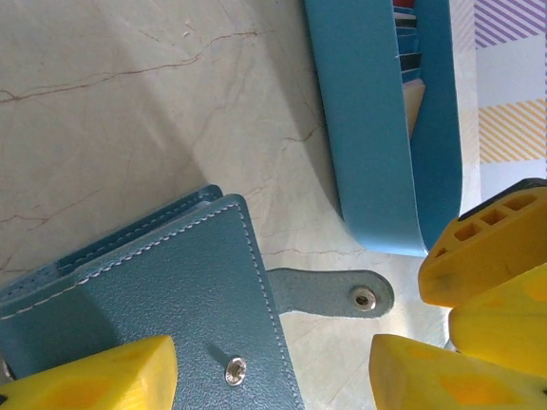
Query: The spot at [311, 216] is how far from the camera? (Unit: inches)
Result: 7.3 in
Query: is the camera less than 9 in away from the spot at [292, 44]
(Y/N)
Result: Y
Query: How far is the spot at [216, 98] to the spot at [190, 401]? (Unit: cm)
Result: 10.0 cm
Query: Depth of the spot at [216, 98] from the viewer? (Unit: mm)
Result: 136 mm
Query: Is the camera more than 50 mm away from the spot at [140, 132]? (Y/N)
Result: Y
